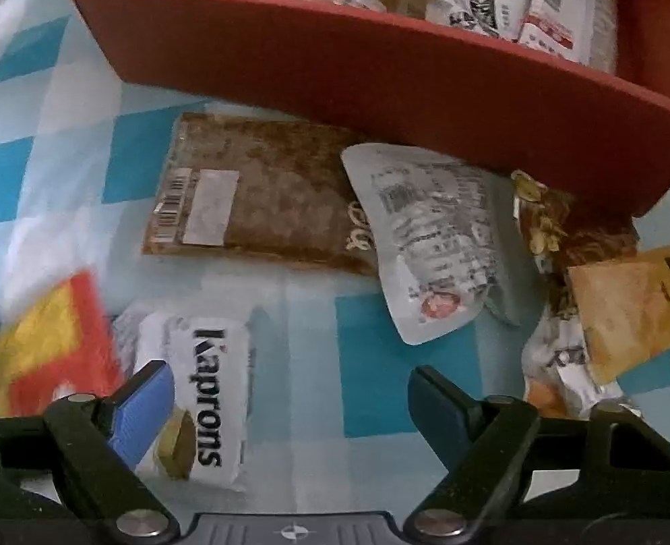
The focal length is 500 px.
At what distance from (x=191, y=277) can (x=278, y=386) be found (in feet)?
0.20

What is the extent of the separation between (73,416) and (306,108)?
0.584 feet

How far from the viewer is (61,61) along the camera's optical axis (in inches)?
10.55

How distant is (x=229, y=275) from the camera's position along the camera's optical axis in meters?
0.21

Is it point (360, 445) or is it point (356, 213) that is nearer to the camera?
point (360, 445)

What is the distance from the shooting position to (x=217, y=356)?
0.18 m

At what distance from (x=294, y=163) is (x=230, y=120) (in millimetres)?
42

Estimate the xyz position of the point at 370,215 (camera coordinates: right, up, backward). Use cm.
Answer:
(1.4, 2.2, -19.8)

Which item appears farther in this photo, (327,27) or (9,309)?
(9,309)

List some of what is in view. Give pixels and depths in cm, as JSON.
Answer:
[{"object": "round red logo", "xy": [440, 304], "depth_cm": 18.3}, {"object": "white wafer wrapper", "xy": [201, 394], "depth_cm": 17.8}, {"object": "white barcode sticker", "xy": [211, 208], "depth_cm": 20.6}, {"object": "yellow-orange crumpled wrapper", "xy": [639, 308], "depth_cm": 16.9}]

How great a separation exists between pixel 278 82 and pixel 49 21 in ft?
0.70

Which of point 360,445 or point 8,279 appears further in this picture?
point 8,279

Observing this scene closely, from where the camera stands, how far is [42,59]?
27.1 cm

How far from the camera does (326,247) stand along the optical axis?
0.20 m

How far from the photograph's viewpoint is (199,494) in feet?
0.59

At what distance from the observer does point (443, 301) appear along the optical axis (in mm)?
183

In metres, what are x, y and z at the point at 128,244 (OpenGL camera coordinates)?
(-0.095, 0.013, -0.218)

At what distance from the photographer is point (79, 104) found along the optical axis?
0.25 m
